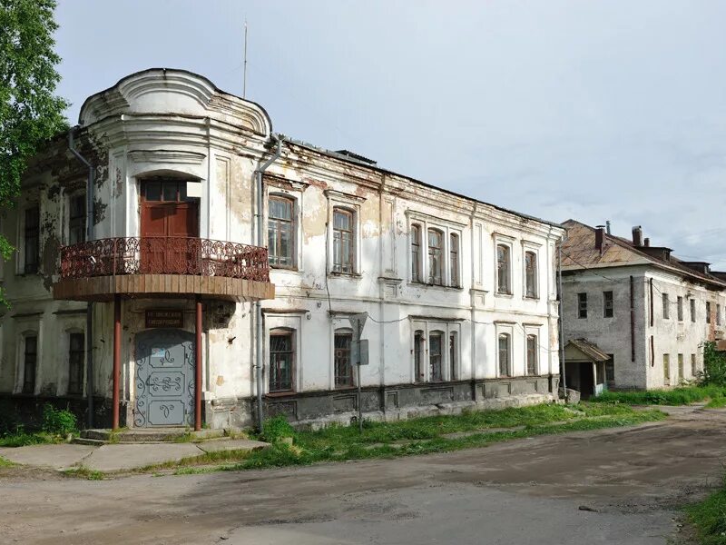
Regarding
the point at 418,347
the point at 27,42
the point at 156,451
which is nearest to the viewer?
the point at 156,451

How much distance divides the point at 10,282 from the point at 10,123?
4806 mm

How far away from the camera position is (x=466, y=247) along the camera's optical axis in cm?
2447

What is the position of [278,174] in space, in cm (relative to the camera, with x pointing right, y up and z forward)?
(-208, 240, 1775)

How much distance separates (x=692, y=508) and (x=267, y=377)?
10402 millimetres

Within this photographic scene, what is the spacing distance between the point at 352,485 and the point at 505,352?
1625cm

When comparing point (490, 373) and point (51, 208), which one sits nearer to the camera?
point (51, 208)

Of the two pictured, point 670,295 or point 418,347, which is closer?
point 418,347

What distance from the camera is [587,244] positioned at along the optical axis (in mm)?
36484

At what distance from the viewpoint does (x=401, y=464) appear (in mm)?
13515

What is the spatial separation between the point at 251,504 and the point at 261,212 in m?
8.99

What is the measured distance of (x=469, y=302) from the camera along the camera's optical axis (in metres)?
24.4

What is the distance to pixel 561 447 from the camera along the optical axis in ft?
54.0

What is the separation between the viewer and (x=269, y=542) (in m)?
7.34

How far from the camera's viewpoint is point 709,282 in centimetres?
4116

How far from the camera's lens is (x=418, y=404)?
21559 mm

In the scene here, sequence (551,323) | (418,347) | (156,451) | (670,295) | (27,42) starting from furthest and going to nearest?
(670,295)
(551,323)
(418,347)
(27,42)
(156,451)

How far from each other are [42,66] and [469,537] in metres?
15.0

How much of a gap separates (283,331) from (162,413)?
3.53 metres

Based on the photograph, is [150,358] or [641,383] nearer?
[150,358]

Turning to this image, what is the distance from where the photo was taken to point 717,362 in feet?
126

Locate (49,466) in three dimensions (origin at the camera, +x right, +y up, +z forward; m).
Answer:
(-5.64, -3.49, 13.05)

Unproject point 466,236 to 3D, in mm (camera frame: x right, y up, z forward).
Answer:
(3513, 1223, 24536)
